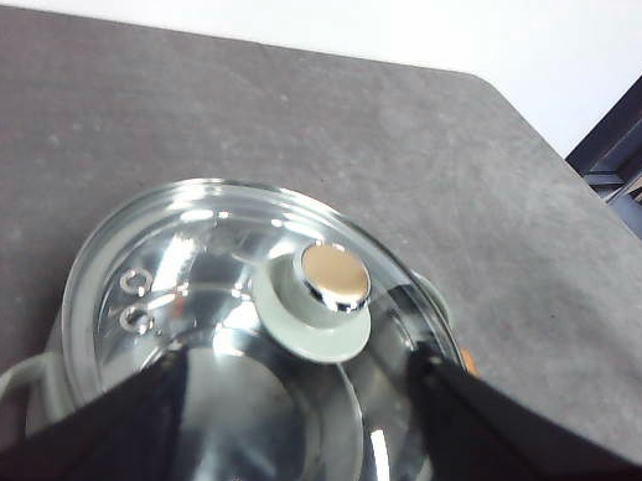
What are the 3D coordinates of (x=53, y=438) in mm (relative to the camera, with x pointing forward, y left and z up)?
(86, 41, -31)

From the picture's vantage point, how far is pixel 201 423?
1.237ft

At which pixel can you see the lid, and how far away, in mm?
(229, 360), 392 mm

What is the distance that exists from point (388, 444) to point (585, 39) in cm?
115.1

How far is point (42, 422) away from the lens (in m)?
0.26

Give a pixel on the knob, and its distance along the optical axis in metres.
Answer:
(322, 298), 0.270 metres

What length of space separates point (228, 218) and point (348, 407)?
6.53 inches

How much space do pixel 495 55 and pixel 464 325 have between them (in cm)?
73.6

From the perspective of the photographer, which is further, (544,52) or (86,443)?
(544,52)

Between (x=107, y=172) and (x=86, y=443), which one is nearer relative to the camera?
(x=86, y=443)

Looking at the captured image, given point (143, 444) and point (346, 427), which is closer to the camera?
point (143, 444)

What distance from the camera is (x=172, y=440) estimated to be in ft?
0.37

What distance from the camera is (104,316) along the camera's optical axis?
293mm

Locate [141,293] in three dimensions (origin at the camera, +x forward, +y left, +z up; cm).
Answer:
(32.9, 10.6, -3.1)

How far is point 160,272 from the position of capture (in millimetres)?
343

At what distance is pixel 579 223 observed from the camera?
0.92 metres

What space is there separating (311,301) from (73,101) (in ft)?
1.45

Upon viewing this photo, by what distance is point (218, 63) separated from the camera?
76.8 centimetres

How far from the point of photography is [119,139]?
1.886 feet
